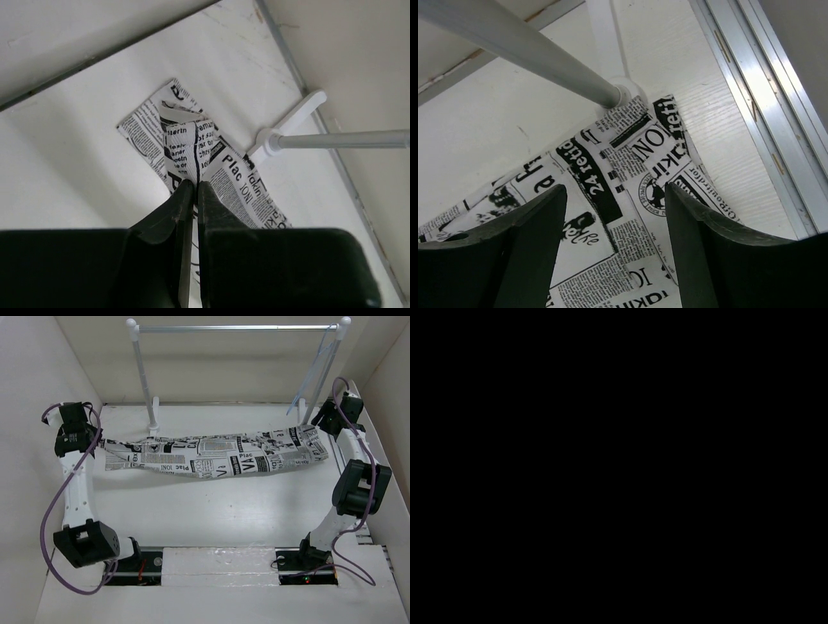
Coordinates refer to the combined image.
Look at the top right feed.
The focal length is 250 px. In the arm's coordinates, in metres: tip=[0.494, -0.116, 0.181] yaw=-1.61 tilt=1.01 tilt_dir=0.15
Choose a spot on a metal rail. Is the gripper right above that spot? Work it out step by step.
Metal rail: at (763, 97)
Where the gripper would land: (653, 185)
Offset right in the picture ~ 0.114 m
Offset up in the picture ~ 0.092 m
Picture right, in the arm's axes = (cos(yaw), sin(yaw)) = (cos(-1.61), sin(-1.61)) = (-0.039, -0.999)
Picture up, in the arm's axes = (-sin(yaw), cos(yaw)) = (0.999, -0.039)
Move = offset right * picture right + offset up * picture up = 0.114 * (-0.039, -0.999) + 0.092 * (0.999, -0.039) = (0.087, -0.117) m
Target = tip + move = (0.494, -0.116) + (0.087, -0.117) = (0.581, -0.233) m
Length of the move = sqrt(0.087**2 + (-0.117)**2) = 0.146 m
Lined up (within 0.02 m)? 0.146 >= 0.02, so no
